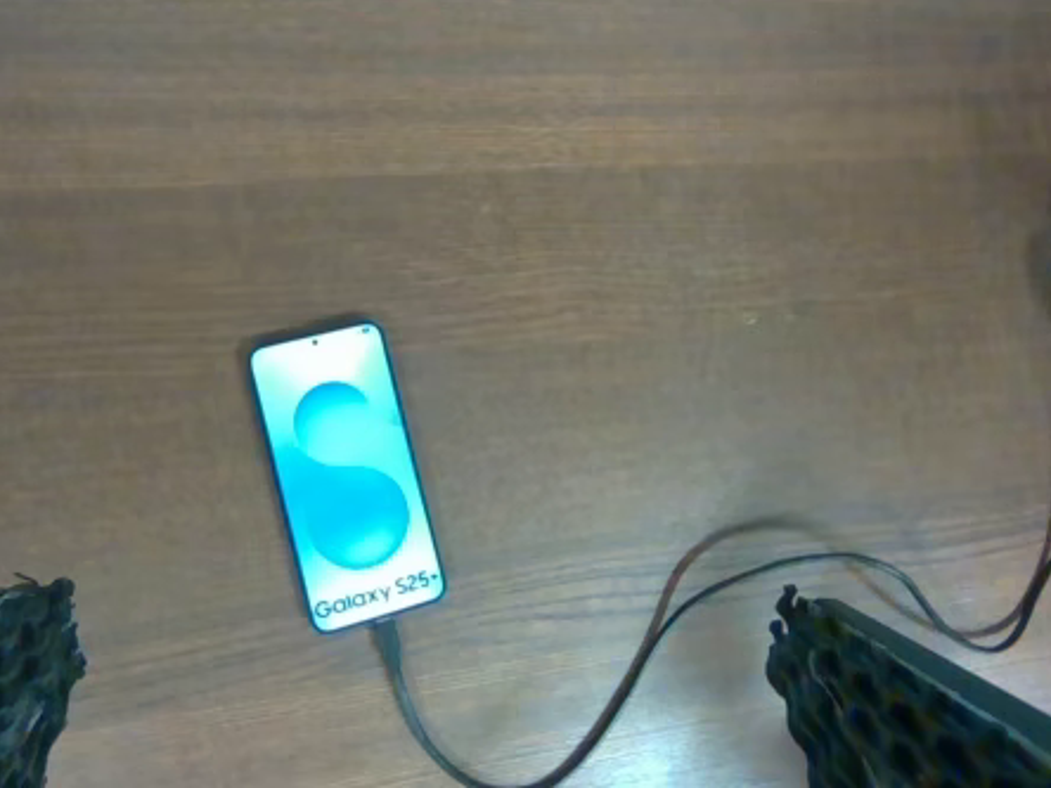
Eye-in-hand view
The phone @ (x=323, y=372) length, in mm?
Probably 158 millimeters.
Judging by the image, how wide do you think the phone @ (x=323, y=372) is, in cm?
Probably around 7.4 centimeters.
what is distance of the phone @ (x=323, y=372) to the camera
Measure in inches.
Somewhere near 16.5 inches.
